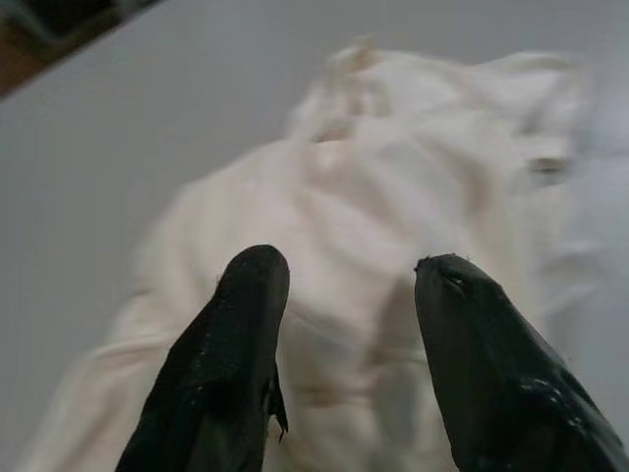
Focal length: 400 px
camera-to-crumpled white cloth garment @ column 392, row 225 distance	13 cm
